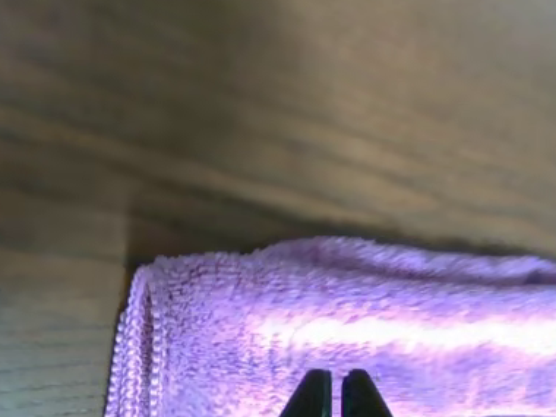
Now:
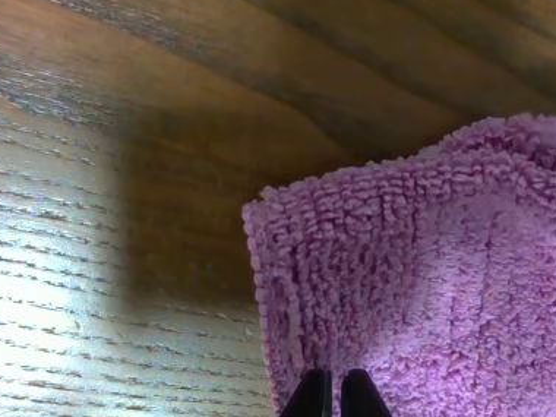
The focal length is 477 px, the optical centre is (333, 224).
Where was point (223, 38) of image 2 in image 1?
out of view
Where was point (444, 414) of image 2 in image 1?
out of view
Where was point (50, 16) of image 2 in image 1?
out of view
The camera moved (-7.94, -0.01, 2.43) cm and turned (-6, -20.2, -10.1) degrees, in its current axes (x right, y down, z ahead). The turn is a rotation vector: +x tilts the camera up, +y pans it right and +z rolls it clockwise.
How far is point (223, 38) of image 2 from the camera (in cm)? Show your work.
Same point in image 1: out of view, so can't triangulate
Estimated depth ~ 9.2 cm
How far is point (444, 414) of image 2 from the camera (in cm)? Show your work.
Same point in image 1: out of view, so can't triangulate
Estimated depth ~ 12.3 cm
